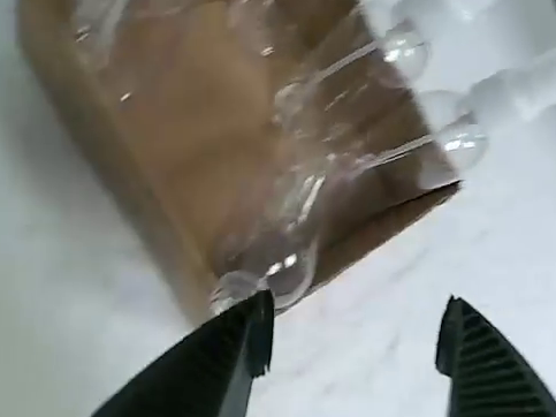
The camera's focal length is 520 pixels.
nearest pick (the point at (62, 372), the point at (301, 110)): the point at (62, 372)
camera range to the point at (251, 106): 29 centimeters
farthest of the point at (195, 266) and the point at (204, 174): the point at (204, 174)
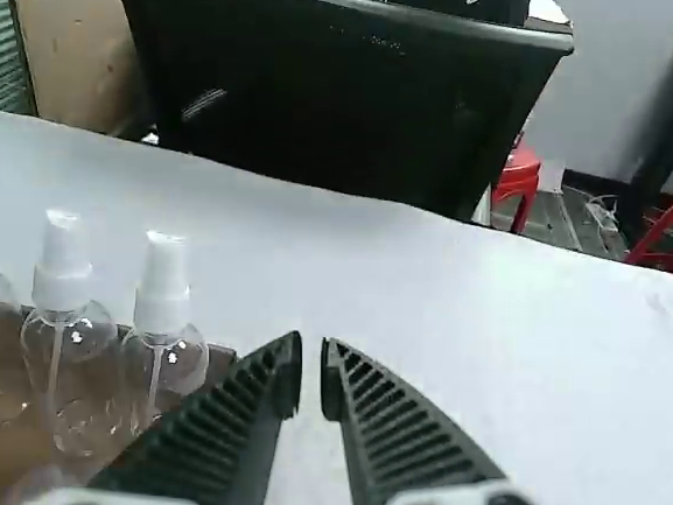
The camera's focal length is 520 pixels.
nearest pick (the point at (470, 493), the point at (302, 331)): the point at (470, 493)
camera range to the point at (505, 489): 8 centimeters
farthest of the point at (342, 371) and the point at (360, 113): the point at (360, 113)
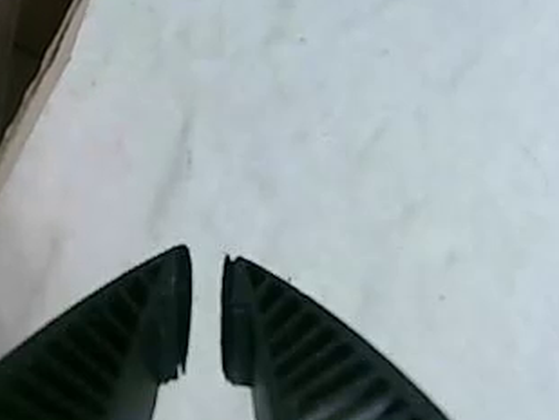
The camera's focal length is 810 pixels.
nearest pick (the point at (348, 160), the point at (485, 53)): the point at (348, 160)
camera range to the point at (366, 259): 22 centimeters
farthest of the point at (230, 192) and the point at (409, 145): the point at (409, 145)
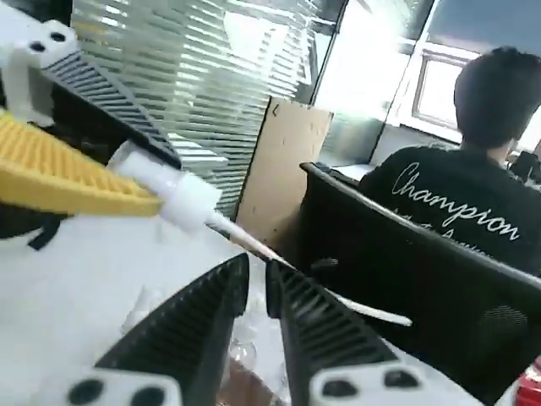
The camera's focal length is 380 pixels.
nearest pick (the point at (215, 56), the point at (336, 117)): the point at (215, 56)
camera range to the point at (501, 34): 179 centimeters
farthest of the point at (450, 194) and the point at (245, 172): the point at (245, 172)
